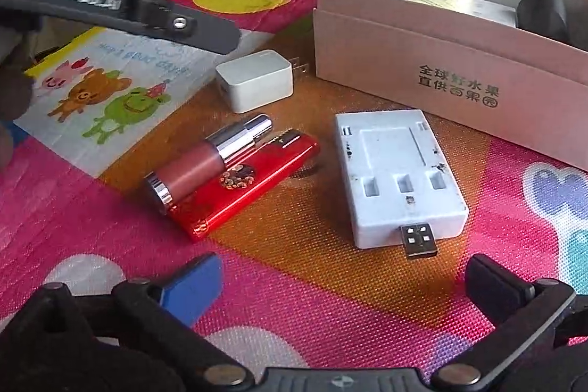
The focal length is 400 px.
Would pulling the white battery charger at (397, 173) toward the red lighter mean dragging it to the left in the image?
Yes

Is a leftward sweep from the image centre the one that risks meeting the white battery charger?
No

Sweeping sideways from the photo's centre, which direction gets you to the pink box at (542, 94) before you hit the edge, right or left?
Right

